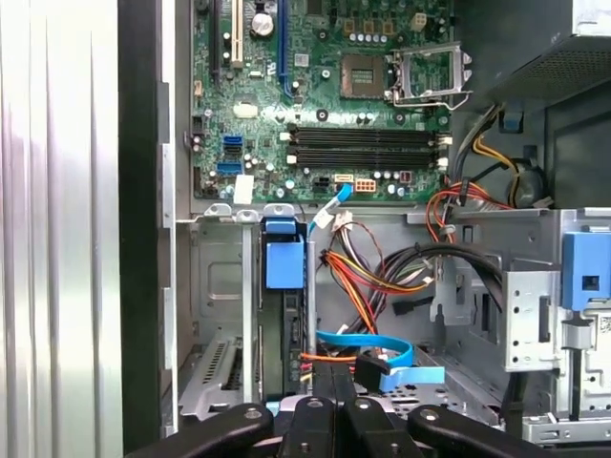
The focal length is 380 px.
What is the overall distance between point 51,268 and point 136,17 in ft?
0.884

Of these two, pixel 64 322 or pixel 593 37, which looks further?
pixel 64 322

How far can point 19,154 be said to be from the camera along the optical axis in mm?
347

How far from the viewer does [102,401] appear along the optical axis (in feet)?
1.199

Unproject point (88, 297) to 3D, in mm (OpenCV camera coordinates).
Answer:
(-209, 61, 360)

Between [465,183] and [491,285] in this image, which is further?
[465,183]

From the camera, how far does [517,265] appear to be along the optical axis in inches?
10.44

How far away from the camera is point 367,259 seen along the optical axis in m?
0.374

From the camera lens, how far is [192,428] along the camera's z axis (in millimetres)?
98

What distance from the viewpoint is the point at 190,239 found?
1.183 feet

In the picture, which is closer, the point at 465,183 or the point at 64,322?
the point at 465,183

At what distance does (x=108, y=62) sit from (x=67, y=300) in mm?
228

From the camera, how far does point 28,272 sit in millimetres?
353

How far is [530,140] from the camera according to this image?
0.386 m

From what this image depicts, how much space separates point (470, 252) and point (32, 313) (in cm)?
39.9

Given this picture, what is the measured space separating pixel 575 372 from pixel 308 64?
1.050 feet

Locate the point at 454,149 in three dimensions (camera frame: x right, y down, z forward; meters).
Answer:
(0.149, -0.085, 0.376)

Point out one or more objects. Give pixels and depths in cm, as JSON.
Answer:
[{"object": "disk", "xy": [293, 329], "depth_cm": 22.3}]
